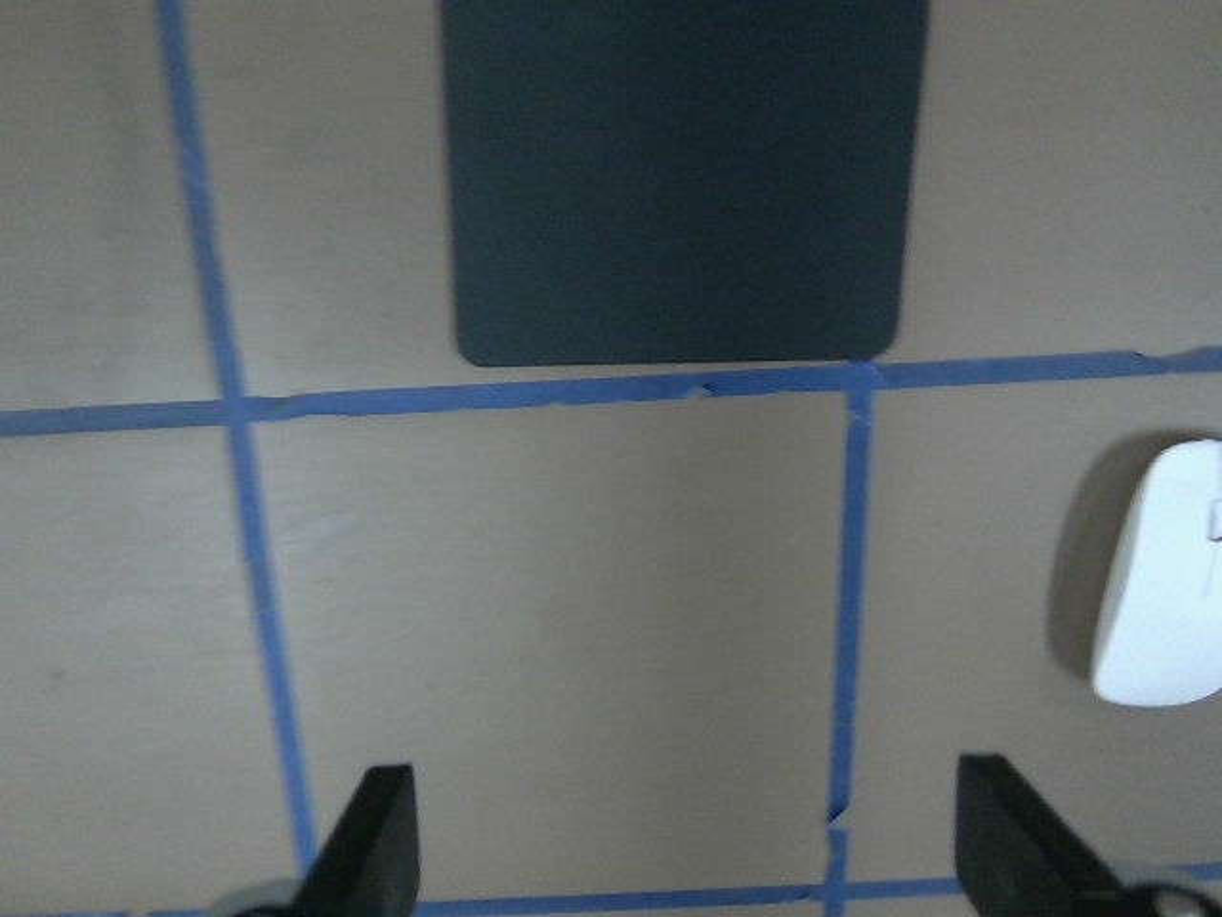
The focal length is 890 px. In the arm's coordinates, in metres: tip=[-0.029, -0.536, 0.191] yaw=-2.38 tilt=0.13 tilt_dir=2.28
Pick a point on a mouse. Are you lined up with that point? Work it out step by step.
Mouse: pixel (1159, 616)
Going straight down, the gripper lands at: (648, 484)
Offset right in the picture ≈ 0.203 m
Offset up in the picture ≈ -0.057 m
Picture right, in the arm's axes = (cos(yaw), sin(yaw)) = (cos(-2.38), sin(-2.38)) = (-0.724, -0.690)
Picture up, in the arm's axes = (-sin(yaw), cos(yaw)) = (0.690, -0.724)
Move = offset right * picture right + offset up * picture up = 0.203 * (-0.724, -0.690) + (-0.057) * (0.690, -0.724) = (-0.186, -0.099) m
New position = tip + move = (-0.029, -0.536) + (-0.186, -0.099) = (-0.215, -0.635) m
Length of the move = sqrt((-0.186)^2 + (-0.099)^2) = 0.211 m
Lined up (within 0.02 m)? 0.211 >= 0.02, so no
